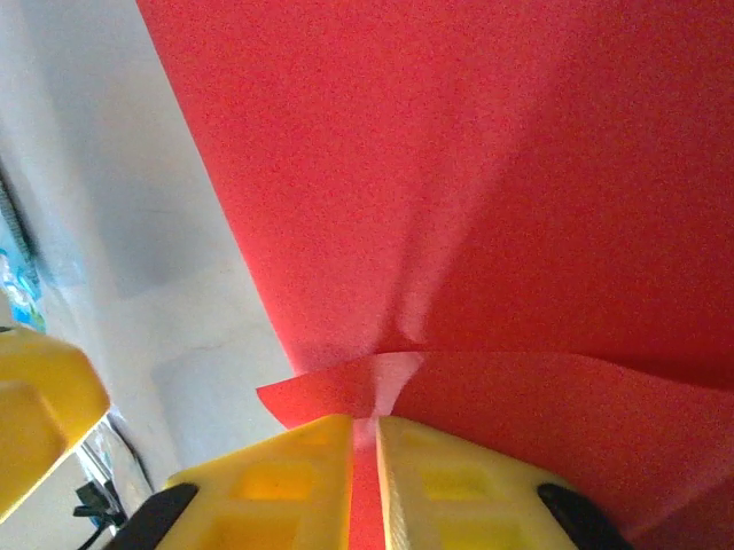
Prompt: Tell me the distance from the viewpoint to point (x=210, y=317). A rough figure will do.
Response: 13 centimetres

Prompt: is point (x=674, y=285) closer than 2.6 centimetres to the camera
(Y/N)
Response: N

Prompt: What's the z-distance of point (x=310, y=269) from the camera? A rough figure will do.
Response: 9 centimetres

